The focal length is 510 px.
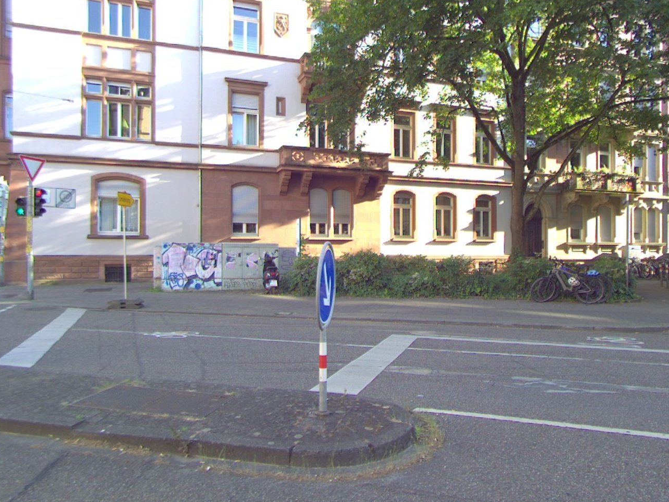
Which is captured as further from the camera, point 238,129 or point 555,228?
point 555,228

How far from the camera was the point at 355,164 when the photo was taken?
76.2ft

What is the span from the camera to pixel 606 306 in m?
12.8

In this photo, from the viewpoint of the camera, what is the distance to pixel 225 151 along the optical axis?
22168 millimetres

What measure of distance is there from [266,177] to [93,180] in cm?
707

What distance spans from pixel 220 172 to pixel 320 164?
4359 mm

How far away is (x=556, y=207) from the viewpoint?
28.9m

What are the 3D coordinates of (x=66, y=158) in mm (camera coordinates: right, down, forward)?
(-10563, -3497, 20017)

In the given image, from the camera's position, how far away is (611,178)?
29.7 metres

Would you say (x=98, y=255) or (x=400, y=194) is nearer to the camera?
(x=98, y=255)

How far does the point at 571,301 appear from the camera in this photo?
1356 cm

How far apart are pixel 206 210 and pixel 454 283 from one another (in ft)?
37.8

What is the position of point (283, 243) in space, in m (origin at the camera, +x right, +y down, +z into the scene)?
(-2.32, -0.34, 23.11)

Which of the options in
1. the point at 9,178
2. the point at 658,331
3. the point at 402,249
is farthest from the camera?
the point at 402,249

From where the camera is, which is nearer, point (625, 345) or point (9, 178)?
point (625, 345)

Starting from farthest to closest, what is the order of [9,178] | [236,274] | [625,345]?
[9,178] > [236,274] > [625,345]

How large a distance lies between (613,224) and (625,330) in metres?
23.3

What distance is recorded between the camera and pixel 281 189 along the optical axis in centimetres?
2302

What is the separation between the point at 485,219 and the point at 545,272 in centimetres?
1410

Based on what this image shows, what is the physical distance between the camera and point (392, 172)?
25.1 metres

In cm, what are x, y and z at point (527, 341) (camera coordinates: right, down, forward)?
(317, 144, 848)

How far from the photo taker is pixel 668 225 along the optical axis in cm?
3204

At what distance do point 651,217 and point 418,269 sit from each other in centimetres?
2269
